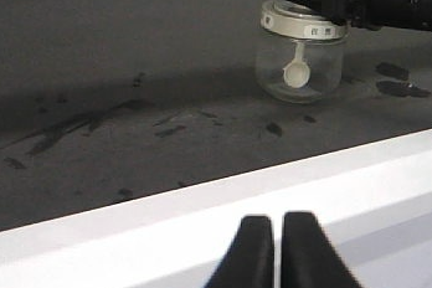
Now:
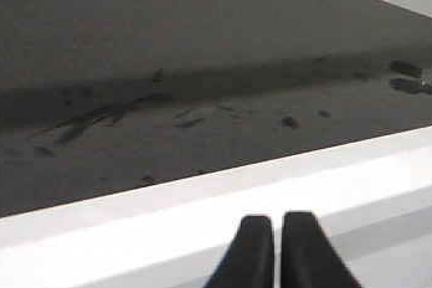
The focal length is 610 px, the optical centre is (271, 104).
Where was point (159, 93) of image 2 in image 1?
[139, 99]
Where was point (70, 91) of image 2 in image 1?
[45, 98]
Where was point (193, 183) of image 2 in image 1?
[173, 196]
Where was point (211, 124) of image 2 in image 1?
[193, 132]
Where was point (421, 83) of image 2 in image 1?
[408, 86]
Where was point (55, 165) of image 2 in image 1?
[27, 179]
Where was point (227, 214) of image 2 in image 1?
[210, 230]
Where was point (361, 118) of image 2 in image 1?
[348, 123]
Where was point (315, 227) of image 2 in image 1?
on the gripper
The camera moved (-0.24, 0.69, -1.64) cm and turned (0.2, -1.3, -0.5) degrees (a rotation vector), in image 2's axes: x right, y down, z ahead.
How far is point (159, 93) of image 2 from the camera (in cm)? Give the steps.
In image 1: (139, 99)
Lens distortion: small
Corrected for the turn = (139, 99) rotated by (-0.2, 1.3, 0.5) degrees = (153, 100)
Disparity in y = 100 − 93 = 7 px, too small to triangulate
Depth ≈ 54.6 cm
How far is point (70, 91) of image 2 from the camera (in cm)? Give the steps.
In image 1: (45, 98)
Lens distortion: small
Corrected for the turn = (45, 98) rotated by (-0.2, 1.3, 0.5) degrees = (61, 98)
Disparity in x = 61 − 70 = -9 px, too small to triangulate
Depth ≈ 53.2 cm
